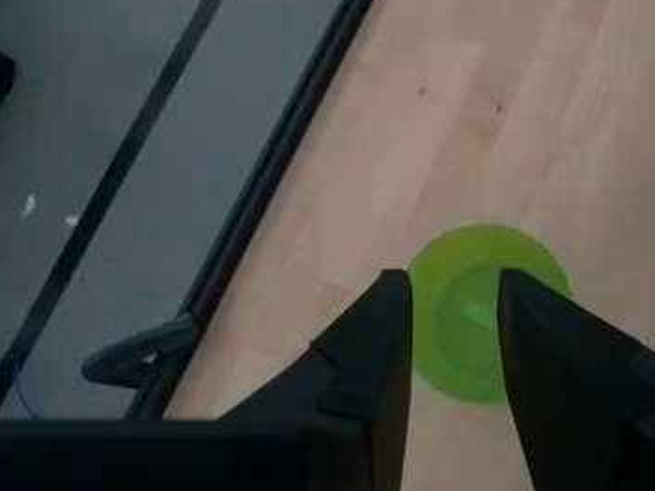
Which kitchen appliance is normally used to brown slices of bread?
A toaster
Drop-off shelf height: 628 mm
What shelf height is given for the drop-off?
628 mm
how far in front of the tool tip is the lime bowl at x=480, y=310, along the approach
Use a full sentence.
In the gripper's forward direction, the gap from the tips to the lime bowl at x=480, y=310 measures 11.5 inches.
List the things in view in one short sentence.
In view are a green dish, a wooden tabletop, black gripper fingers, a black edge rail with a dark handle-like part, and a grey floor.
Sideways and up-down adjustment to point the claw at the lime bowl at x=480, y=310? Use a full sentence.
The lateral and vertical move bringing the gripper in line with the lime bowl at x=480, y=310 is 1.7 inches right and 6.9 inches down.
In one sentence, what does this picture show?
A dark two-fingered gripper is held above a round green dish on a light wooden tabletop, with a grey floor off to the left.
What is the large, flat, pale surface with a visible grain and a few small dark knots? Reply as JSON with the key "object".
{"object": "wooden tabletop"}
